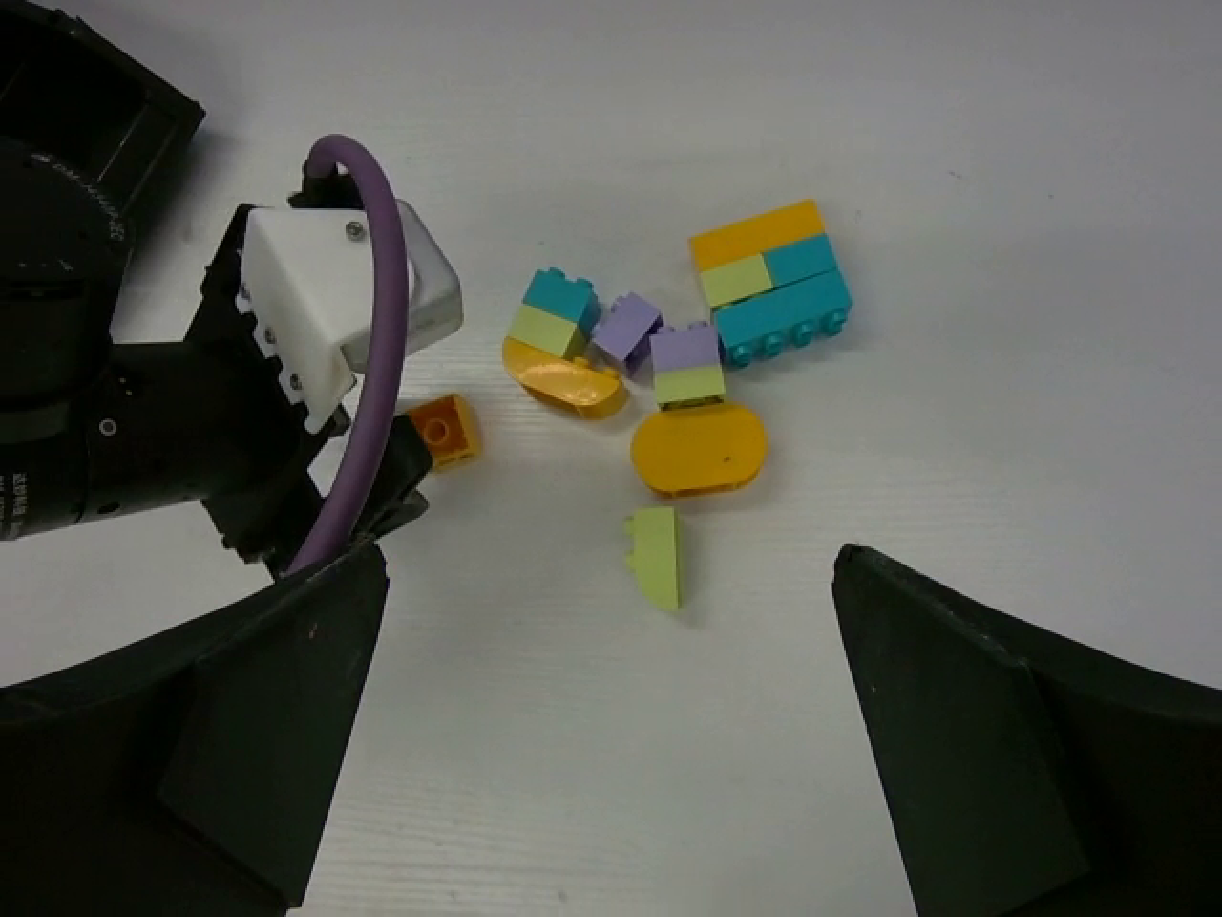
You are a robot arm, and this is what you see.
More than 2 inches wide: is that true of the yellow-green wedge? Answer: no
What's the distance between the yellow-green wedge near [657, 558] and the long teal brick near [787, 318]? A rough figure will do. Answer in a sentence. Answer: Measured in 3D, the distance from the yellow-green wedge to the long teal brick is 5 inches.
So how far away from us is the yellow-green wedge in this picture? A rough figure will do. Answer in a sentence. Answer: Seen from the camera, the yellow-green wedge lies at a depth of 14 inches.
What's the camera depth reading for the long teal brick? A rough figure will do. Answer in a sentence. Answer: The scene depth at the long teal brick is 14 inches.
